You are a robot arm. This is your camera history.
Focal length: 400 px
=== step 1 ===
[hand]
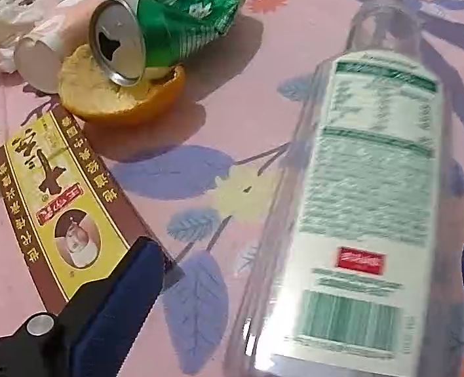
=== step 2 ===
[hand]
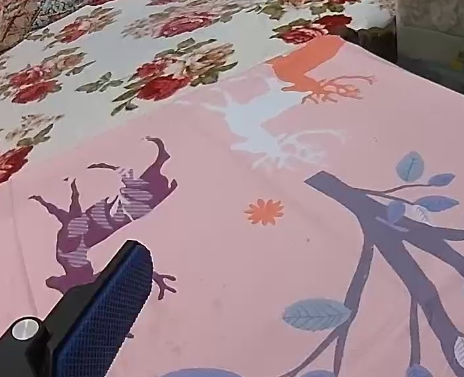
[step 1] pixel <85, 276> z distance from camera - 16.5 cm
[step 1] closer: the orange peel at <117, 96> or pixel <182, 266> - Pixel <182, 266>
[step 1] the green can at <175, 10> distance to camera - 22.1 cm
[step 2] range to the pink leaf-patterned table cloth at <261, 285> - 30.2 cm
